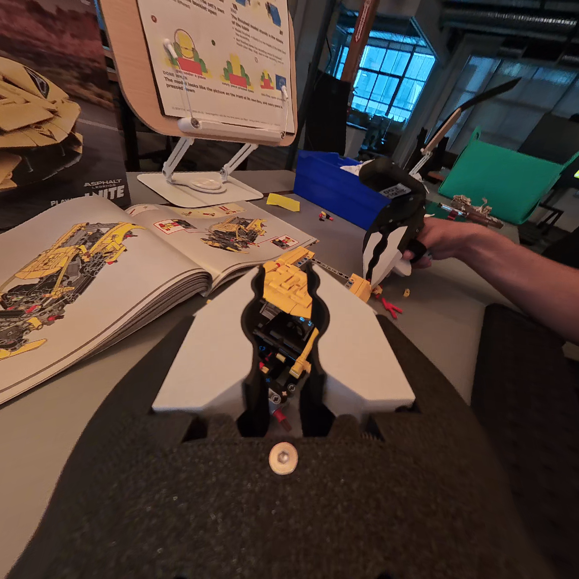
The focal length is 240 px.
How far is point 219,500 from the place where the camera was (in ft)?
0.144

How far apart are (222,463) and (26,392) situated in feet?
0.672

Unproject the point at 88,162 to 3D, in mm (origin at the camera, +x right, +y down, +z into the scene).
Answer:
(-261, -165, 315)

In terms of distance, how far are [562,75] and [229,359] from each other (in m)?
8.314

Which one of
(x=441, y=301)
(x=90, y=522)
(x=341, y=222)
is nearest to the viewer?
(x=90, y=522)

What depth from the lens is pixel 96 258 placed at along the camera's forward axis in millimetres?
237

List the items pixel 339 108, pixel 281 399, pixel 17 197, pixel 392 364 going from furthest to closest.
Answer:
pixel 339 108 > pixel 17 197 > pixel 281 399 > pixel 392 364

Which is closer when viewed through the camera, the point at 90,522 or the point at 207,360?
the point at 90,522

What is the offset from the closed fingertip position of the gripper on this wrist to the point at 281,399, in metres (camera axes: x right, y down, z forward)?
(-0.006, 0.096, 0.028)

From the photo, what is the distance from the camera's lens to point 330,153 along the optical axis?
0.714 meters

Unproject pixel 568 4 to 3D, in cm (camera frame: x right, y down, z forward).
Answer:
(380.1, -388.8, 330.9)

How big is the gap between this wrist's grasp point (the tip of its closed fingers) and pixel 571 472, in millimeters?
283

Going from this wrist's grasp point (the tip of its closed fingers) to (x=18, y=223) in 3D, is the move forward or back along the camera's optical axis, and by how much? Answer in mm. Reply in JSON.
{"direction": "forward", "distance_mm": 130}

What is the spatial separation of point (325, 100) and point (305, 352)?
158.6 cm

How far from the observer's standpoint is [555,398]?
25.9cm

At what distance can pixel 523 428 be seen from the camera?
219 millimetres

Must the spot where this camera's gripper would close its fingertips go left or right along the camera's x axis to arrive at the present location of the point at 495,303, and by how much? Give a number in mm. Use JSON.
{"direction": "right", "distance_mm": 348}

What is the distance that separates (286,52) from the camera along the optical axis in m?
0.465

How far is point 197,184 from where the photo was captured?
50.8cm

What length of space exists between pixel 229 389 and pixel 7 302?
264 millimetres

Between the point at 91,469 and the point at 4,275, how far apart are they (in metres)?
0.286

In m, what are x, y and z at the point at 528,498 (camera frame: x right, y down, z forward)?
(0.170, 0.149, 0.172)

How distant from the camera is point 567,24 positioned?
3.619 meters

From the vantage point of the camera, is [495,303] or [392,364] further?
[495,303]

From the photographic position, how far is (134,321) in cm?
20.9

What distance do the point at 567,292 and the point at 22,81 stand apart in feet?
2.304
